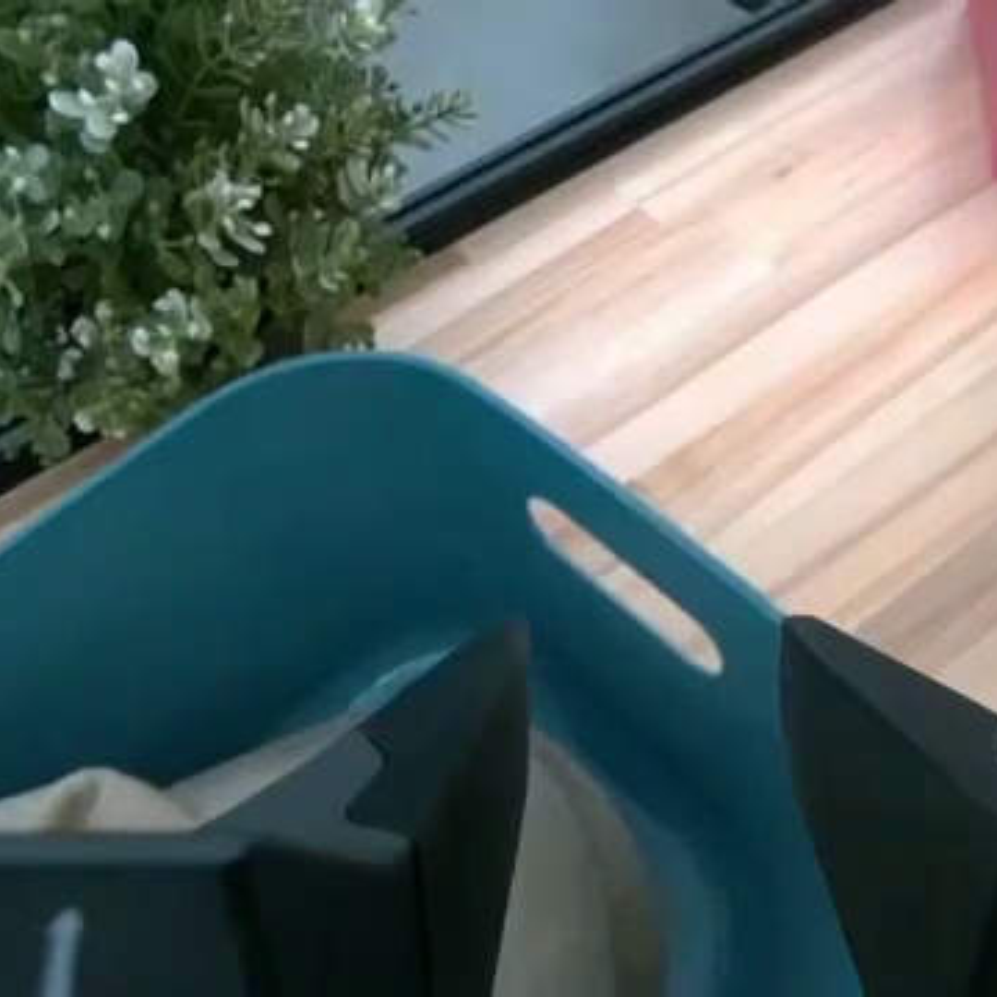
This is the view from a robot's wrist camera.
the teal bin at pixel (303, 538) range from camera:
245 mm
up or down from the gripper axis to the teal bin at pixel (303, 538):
down
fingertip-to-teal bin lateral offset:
left by 86 mm
